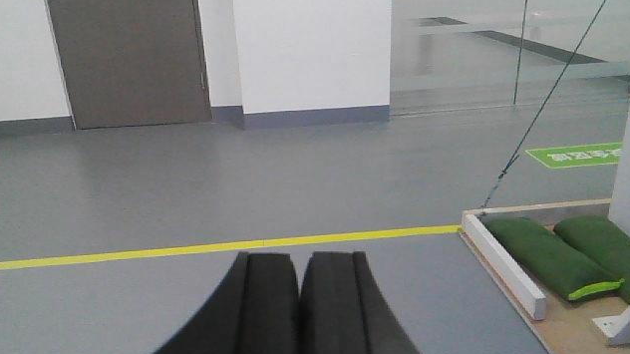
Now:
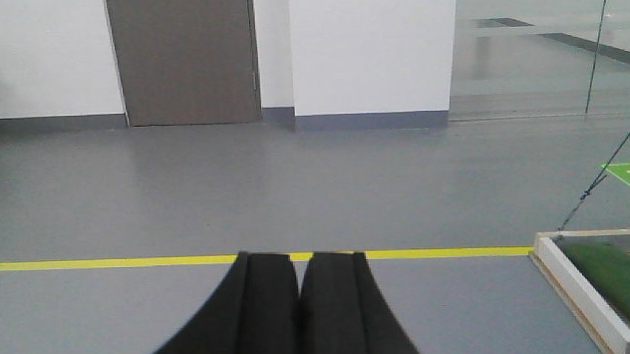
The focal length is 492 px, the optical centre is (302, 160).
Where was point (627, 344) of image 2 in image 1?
[536, 301]
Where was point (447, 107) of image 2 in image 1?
[387, 102]
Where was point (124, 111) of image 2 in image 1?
[69, 114]
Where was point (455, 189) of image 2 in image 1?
[394, 177]
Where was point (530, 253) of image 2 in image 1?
[459, 230]
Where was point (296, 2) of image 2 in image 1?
[240, 3]
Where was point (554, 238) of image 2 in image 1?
[478, 215]
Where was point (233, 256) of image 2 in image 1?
[184, 247]
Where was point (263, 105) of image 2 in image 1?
[212, 104]
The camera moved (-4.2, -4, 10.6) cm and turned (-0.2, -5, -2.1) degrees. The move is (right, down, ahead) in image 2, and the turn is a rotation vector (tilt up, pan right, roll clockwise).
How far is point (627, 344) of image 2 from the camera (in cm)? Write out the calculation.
Same point in image 1: (536, 301)
Lens distortion: small
With the camera's turn undone = (536, 301) rotated by (0.2, 5, 2.1) degrees = (585, 315)
Shift in x = 585 - 627 = -42 px
Pixels from centre = 585 - 302 = 283 px
Depth = (focal length * move right - pixels from centre * move ahead) / shift = (492 * (-4.2) - 283 * 10.6) / (-42) = (-2066.4 - 2999.8) / (-42) = -5066.2 / (-42) = 120.6 cm
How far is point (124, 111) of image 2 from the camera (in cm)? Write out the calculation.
Same point in image 1: (69, 114)
Lens distortion: small
With the camera's turn undone = (69, 114) rotated by (0.2, 5, 2.1) degrees = (121, 107)
Shift in y = 107 - 111 = -4 px, too small to triangulate
Depth ≈ 333.0 cm
